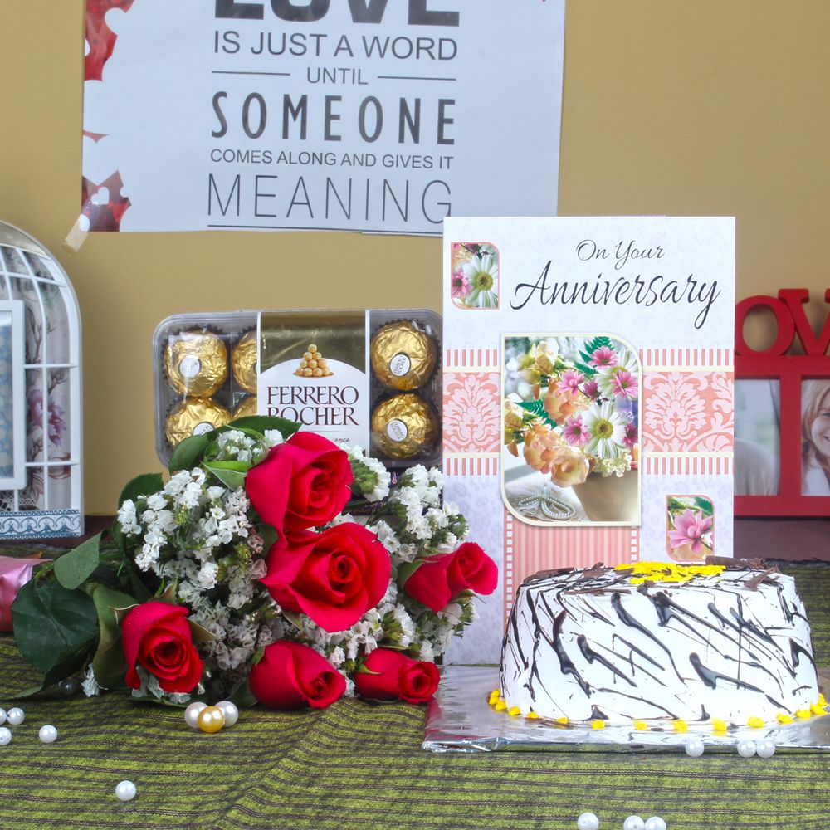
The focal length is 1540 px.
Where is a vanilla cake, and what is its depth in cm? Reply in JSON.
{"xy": [660, 645], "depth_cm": 67.3}
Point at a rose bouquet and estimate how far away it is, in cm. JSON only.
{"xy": [261, 579], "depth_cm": 69.2}
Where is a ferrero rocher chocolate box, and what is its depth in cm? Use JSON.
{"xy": [305, 376], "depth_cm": 82.2}
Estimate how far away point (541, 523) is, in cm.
78.2
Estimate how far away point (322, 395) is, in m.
0.821
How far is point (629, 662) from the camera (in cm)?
67.4
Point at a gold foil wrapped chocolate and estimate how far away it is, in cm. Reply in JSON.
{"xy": [402, 356], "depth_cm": 82.0}
